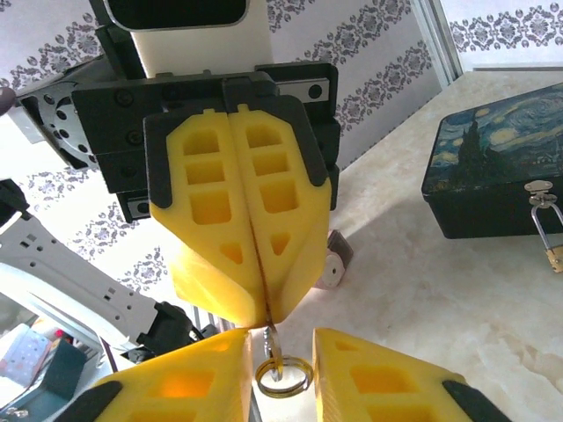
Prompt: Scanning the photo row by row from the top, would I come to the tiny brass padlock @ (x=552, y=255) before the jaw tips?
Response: yes

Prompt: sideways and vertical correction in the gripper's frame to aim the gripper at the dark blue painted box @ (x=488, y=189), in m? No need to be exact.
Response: right 0.23, down 0.07

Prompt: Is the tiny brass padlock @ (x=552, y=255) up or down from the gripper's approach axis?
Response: down

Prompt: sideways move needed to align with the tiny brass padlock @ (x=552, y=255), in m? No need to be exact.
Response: right 0.28

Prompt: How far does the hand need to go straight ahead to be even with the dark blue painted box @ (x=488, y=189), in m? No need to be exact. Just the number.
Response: 0.28

